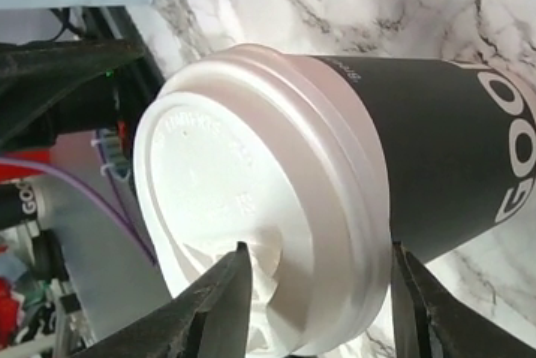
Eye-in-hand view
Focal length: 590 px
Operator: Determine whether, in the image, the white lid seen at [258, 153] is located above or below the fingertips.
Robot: Above
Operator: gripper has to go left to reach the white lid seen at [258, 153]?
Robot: Yes
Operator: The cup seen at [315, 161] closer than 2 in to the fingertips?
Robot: Yes
